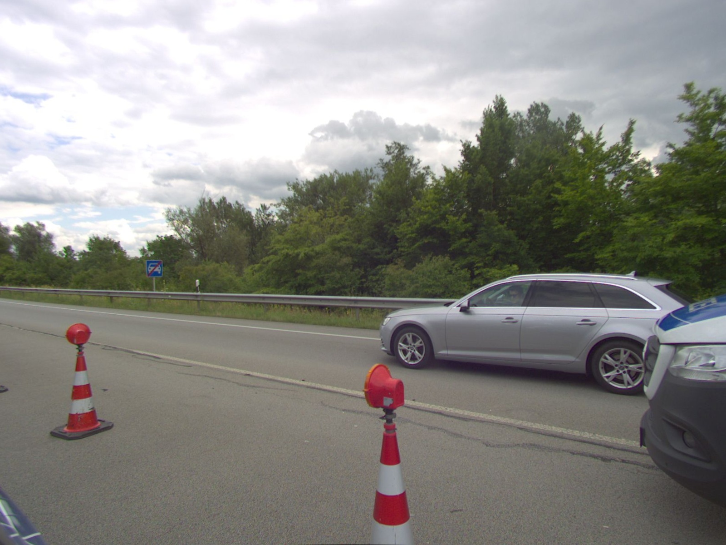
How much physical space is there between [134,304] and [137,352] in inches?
634

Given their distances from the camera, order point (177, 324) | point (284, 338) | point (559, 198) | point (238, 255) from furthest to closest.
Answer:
point (238, 255)
point (559, 198)
point (177, 324)
point (284, 338)

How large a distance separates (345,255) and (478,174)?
720 centimetres

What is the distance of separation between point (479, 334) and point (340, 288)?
1245 centimetres

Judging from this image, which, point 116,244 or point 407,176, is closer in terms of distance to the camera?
point 407,176

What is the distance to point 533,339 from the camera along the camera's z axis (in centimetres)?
593

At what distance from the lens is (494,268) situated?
55.3ft

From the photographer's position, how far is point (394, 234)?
2053cm

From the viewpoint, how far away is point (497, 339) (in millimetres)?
6215

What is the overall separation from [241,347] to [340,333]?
2758 millimetres

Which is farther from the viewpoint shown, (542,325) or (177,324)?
(177,324)

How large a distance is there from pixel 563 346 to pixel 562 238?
52.7 ft

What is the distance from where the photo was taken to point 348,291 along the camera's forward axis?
1820cm

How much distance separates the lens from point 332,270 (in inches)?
746

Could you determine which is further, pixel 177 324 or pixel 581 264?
pixel 581 264

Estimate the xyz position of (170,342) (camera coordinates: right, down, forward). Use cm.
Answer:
(-438, 155, 1024)

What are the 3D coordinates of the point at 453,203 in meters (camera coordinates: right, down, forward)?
(3.40, -2.53, 17.19)

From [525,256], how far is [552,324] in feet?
37.4

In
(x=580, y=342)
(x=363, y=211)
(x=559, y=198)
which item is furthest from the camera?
(x=363, y=211)

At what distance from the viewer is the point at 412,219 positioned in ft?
63.6

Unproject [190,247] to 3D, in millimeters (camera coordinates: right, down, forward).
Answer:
(-19391, -2738, 50431)

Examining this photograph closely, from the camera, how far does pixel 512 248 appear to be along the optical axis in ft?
54.5

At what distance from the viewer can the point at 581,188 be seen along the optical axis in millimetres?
15907
